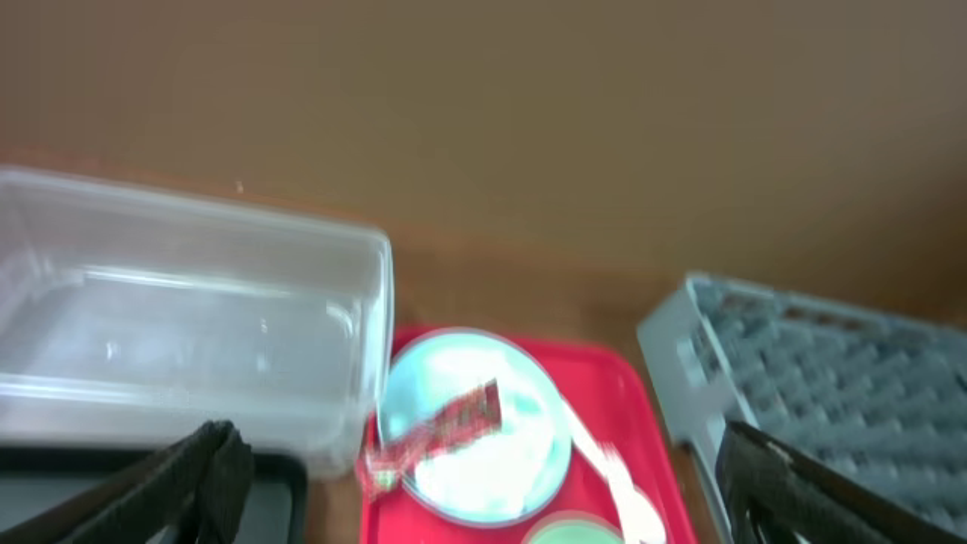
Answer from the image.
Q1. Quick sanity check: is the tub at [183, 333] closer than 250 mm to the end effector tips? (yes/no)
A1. no

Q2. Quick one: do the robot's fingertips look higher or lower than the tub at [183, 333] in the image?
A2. lower

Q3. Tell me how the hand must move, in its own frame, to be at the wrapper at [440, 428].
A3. 36 mm left / 219 mm down / 235 mm forward

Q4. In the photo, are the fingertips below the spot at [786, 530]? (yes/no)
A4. no

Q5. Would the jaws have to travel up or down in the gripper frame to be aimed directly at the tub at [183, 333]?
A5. down

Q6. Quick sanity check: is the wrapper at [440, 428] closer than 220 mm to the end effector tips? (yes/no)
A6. no

